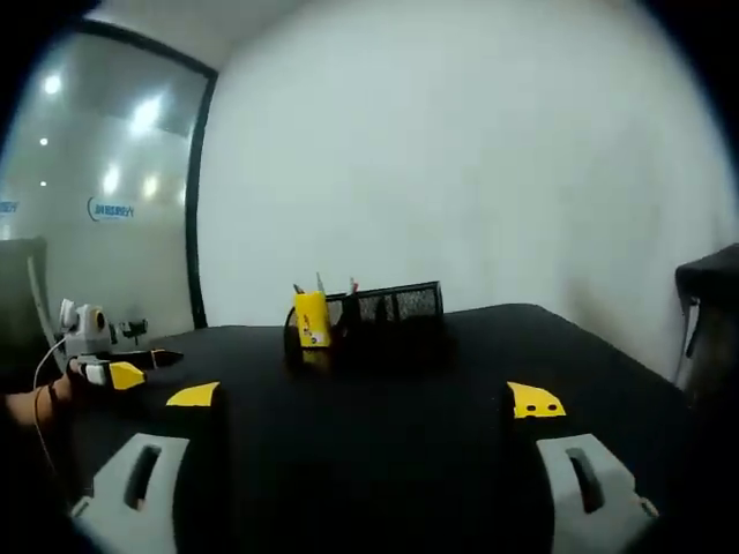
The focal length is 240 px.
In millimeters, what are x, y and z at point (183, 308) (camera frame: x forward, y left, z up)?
(862, 831, -145)

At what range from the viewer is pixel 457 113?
0.548 m

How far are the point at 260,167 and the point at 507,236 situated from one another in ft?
2.767

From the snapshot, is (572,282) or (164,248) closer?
(572,282)

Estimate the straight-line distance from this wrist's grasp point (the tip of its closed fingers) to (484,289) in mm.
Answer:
523

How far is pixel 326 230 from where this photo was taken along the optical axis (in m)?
0.702

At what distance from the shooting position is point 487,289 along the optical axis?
56.4cm

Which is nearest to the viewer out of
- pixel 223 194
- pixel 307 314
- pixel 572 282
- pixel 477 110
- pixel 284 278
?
pixel 307 314

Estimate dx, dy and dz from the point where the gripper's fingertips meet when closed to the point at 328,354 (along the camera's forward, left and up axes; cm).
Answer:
(21.0, 6.8, -5.8)

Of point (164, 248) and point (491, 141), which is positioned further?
point (164, 248)

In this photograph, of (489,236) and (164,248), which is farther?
(164,248)

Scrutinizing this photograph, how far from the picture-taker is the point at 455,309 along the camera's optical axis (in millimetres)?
593

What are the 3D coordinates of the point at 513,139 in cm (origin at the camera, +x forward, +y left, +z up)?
(49.7, -39.2, 37.1)

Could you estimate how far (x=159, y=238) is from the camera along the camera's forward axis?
2.517 feet

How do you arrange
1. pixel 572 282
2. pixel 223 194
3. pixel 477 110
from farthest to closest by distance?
pixel 223 194, pixel 477 110, pixel 572 282

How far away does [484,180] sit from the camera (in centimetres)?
54.5

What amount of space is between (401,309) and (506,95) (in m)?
0.689

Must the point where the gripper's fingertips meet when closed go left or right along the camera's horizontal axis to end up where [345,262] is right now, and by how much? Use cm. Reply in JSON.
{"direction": "left", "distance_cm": 7.4}

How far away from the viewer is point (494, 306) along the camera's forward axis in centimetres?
55.0

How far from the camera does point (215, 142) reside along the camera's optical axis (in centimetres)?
88.5

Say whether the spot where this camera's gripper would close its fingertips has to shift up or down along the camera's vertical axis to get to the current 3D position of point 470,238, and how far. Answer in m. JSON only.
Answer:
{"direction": "up", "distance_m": 0.151}

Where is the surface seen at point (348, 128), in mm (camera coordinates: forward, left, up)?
(664, 62, 463)

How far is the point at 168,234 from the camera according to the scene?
2.662 ft

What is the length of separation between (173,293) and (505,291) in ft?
4.042

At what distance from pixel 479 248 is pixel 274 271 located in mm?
629

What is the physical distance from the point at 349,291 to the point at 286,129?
62.6 cm

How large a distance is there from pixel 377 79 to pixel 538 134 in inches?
21.18
